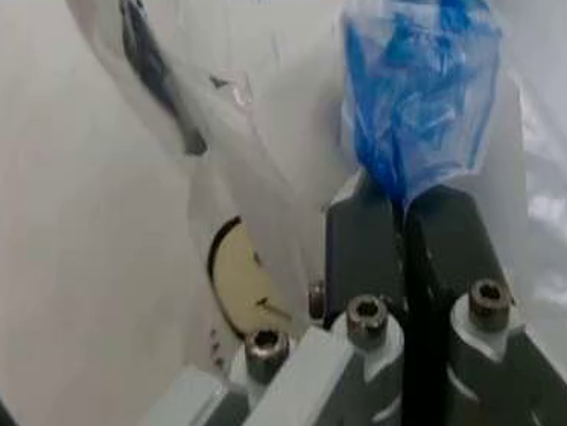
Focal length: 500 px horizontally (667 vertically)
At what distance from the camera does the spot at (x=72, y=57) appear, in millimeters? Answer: 641 mm
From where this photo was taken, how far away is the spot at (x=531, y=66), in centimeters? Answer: 32.0 cm
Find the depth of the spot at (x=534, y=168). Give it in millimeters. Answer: 302 mm
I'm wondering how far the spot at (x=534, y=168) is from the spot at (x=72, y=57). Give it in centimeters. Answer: 55.7 cm
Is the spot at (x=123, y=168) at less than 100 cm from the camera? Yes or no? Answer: Yes
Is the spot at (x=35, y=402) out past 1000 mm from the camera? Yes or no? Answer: No
